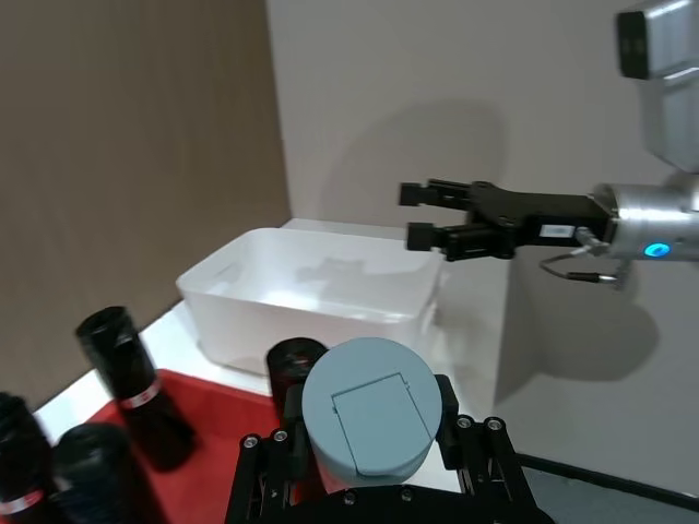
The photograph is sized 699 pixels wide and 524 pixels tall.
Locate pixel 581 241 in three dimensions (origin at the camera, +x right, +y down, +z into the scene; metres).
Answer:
(0.161, -0.011, 0.300)

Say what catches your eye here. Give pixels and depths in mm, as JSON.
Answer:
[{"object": "lid", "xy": [372, 409], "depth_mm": 155}]

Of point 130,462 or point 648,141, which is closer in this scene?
point 130,462

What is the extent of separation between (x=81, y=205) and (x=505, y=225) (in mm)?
492

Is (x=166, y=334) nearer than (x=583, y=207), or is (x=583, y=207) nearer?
(x=583, y=207)

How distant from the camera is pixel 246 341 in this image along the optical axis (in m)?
0.500

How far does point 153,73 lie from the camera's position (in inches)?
23.44

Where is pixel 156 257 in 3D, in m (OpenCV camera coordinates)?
(-0.292, 0.000, 0.642)

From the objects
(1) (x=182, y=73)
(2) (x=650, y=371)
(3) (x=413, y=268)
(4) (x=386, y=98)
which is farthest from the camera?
(2) (x=650, y=371)

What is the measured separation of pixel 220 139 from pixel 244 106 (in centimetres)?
9.6

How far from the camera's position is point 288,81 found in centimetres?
88.0

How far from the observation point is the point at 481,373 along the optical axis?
1.679 feet

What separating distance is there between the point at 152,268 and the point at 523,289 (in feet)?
2.422

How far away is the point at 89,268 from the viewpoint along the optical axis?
537mm

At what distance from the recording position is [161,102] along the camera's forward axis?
0.615m

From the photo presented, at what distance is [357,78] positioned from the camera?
32.73 inches

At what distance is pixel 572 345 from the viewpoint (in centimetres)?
95.7

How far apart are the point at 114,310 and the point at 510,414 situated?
1015mm
